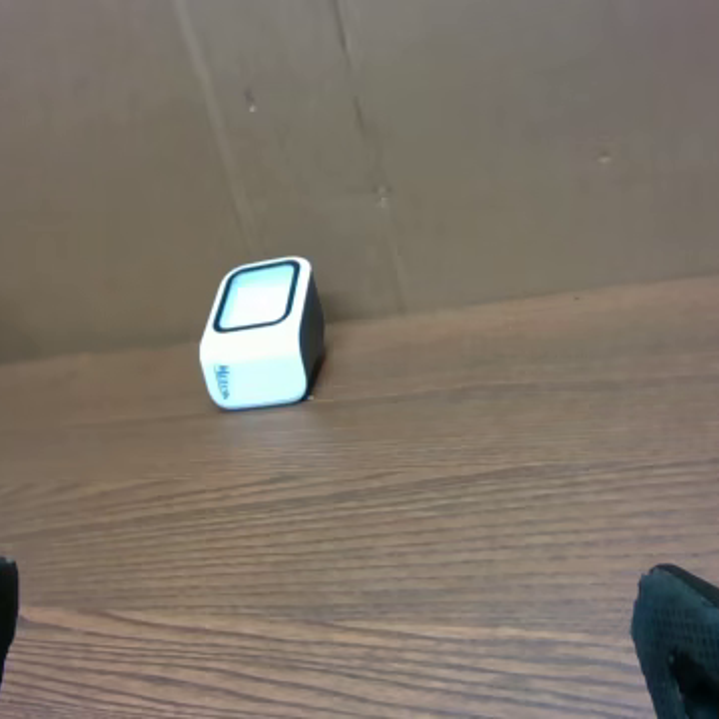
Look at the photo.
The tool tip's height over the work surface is 18 cm.
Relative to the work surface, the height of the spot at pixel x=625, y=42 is 20 cm.
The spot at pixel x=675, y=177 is 9 cm above the work surface.
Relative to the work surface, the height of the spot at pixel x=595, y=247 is 4 cm.
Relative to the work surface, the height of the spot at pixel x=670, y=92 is 16 cm.
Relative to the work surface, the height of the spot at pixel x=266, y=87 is 23 cm.
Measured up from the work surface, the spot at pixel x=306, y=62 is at 25 cm.
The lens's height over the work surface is 25 cm.
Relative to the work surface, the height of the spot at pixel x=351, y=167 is 15 cm.
